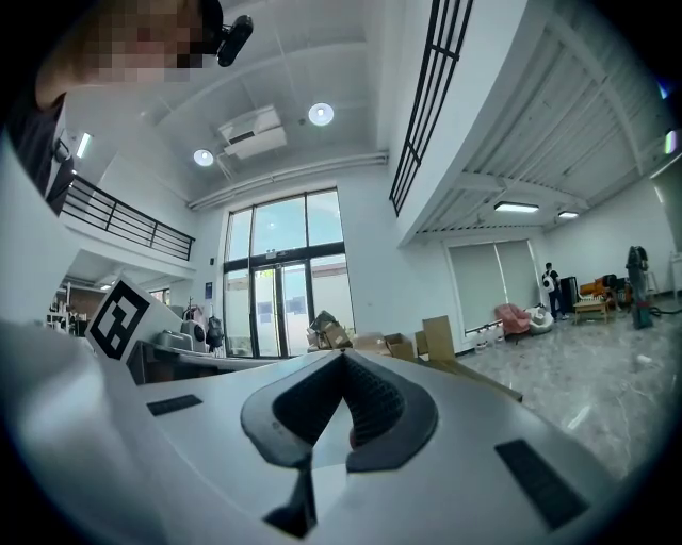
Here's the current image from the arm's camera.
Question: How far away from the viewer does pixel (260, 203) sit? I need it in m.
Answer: About 4.333 meters from the camera.

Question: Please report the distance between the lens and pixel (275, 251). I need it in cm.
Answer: It's roughly 398.2 centimeters from the lens.

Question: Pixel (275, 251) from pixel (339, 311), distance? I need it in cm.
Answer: Just about 221.8 centimeters.

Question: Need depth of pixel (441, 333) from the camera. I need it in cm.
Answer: Looks like 286.4 centimeters.

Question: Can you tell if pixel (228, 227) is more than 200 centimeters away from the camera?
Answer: Yes.

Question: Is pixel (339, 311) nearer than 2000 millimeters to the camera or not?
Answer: No.

